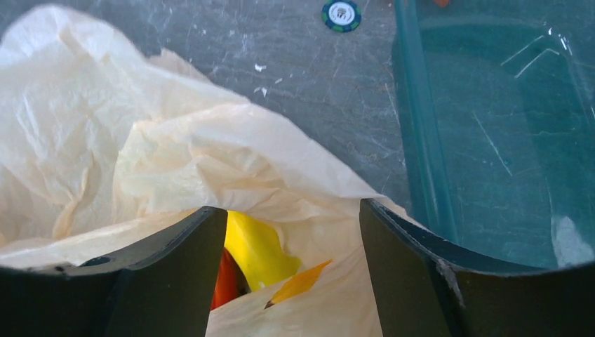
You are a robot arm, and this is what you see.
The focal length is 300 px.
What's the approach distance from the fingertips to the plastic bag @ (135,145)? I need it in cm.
7.6 cm.
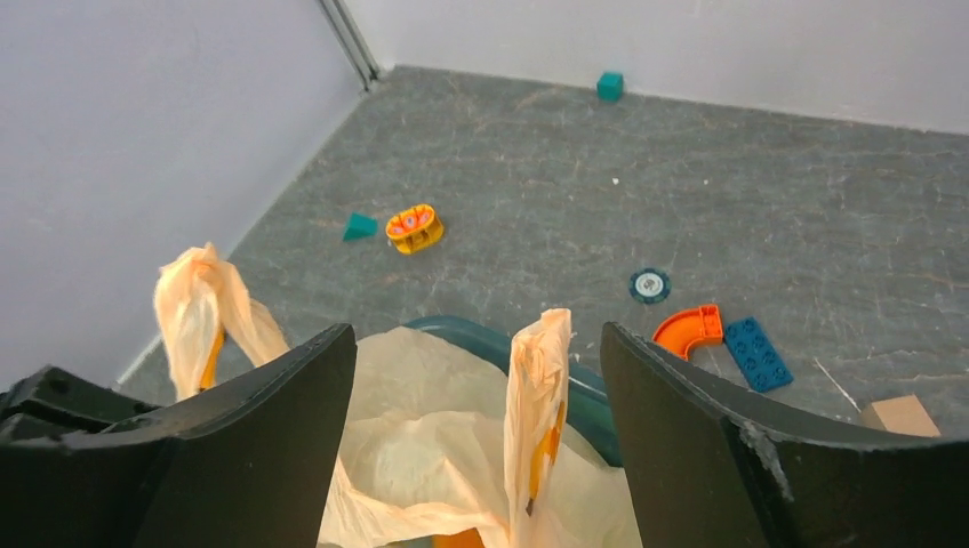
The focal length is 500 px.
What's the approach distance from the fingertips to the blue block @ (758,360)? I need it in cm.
12.9 cm.
